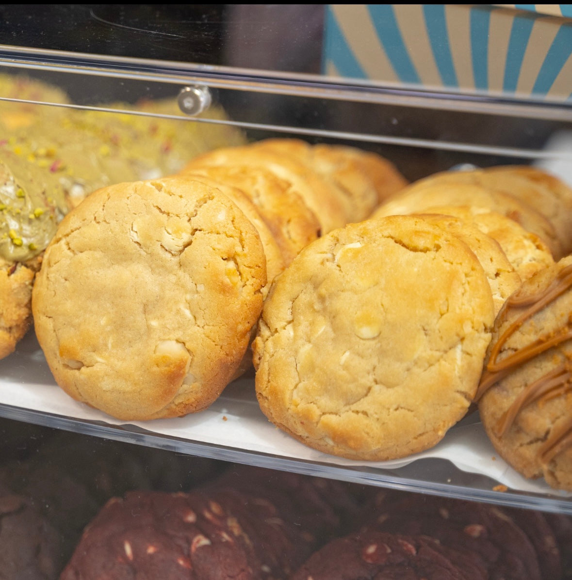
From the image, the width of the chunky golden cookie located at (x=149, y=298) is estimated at 0.09 m.
